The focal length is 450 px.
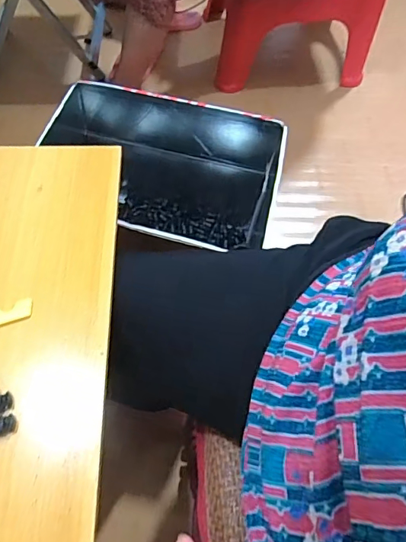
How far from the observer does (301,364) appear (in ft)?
1.031

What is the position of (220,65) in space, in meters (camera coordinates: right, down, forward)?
(0.042, -0.565, 1.178)

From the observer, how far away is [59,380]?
15.30 inches

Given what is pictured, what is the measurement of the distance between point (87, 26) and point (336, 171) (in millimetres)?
917

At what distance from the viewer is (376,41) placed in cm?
139.2

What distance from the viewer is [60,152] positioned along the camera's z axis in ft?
1.584

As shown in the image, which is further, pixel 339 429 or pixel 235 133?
pixel 235 133

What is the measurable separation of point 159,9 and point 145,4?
3.7 cm

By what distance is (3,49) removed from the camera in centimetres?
112.9

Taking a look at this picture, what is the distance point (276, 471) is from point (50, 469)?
0.176m

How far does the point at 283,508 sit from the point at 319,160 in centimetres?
99.3

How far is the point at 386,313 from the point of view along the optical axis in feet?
0.792

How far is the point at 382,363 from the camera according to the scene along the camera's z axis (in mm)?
241

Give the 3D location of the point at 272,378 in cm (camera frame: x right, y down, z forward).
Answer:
(4.3, 6.9, 33.7)

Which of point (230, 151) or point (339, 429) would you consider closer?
point (339, 429)

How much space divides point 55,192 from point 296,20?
929mm

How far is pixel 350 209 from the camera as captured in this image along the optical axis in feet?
3.706

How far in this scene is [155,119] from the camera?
92.1cm

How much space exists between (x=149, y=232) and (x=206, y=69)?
86.6 cm

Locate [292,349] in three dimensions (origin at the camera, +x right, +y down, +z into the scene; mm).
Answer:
(56, 48, 330)
